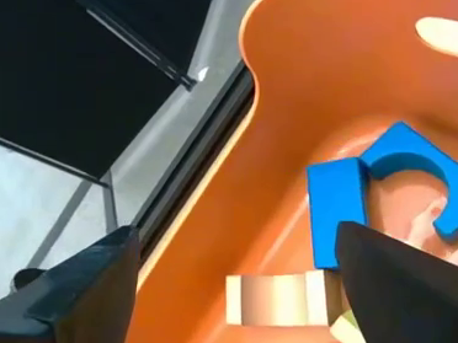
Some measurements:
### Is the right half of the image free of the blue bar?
no

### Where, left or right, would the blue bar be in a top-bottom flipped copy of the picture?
right

